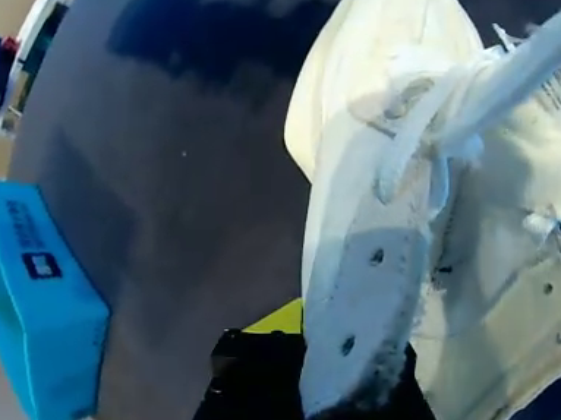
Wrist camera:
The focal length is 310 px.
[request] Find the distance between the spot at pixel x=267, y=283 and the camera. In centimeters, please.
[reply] Around 27.0 centimeters
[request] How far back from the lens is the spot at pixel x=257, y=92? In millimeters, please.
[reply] Around 279 millimeters
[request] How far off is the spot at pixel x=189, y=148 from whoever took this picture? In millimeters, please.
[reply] Around 312 millimeters
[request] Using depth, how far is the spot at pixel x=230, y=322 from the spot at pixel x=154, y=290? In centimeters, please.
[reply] Around 10.8 centimeters
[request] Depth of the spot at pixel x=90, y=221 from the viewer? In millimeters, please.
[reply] Around 393 millimeters
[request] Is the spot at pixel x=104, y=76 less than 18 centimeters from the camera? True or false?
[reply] False
